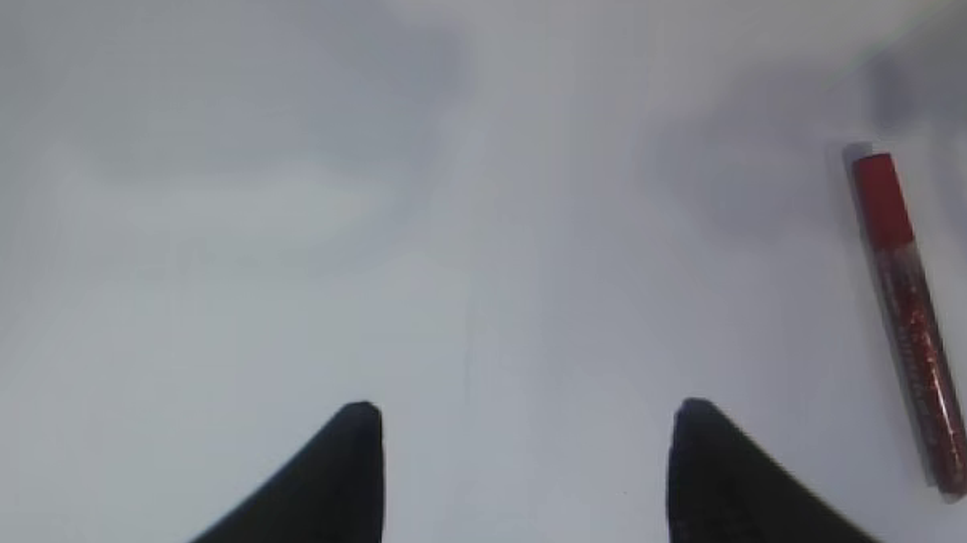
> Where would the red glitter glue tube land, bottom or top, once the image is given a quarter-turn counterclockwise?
Top.
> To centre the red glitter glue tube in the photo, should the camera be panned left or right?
Right.
